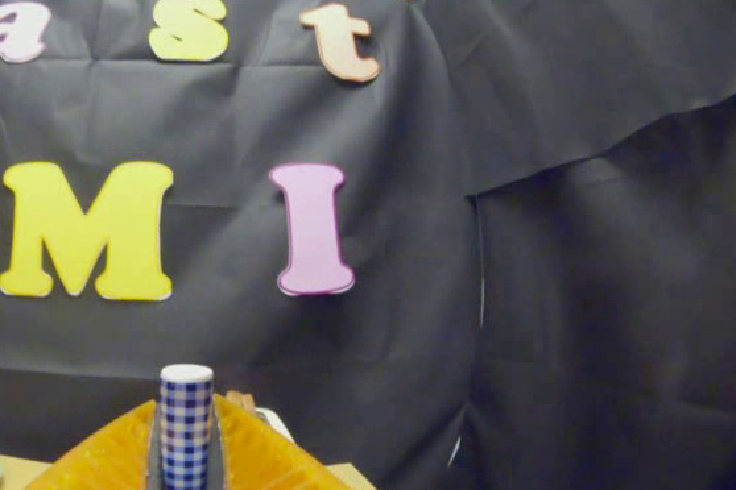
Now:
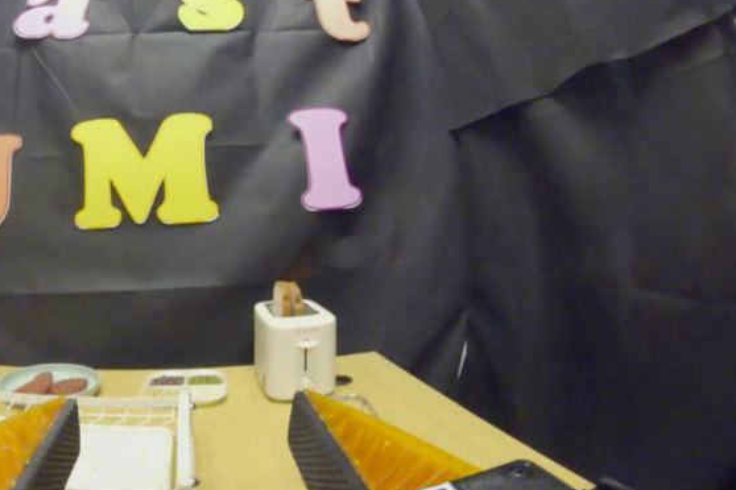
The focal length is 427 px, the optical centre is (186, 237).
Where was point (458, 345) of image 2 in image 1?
[448, 446]
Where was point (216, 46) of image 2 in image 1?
[191, 81]
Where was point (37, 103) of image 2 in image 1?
out of view
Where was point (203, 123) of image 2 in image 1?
[163, 175]
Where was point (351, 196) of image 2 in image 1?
[340, 279]
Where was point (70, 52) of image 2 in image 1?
[18, 78]
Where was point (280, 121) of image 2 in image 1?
[260, 178]
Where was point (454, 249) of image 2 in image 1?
[458, 340]
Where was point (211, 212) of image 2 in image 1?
[162, 289]
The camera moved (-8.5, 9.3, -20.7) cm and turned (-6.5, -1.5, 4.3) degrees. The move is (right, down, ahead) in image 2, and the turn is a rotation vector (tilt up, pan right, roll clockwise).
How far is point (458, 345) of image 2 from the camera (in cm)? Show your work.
Same point in image 1: (448, 446)
Lens distortion: too large to triangulate
Estimated depth ≈ 100.7 cm
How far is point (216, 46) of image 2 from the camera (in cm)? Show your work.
Same point in image 1: (191, 81)
Lens distortion: too large to triangulate
Estimated depth ≈ 106.8 cm
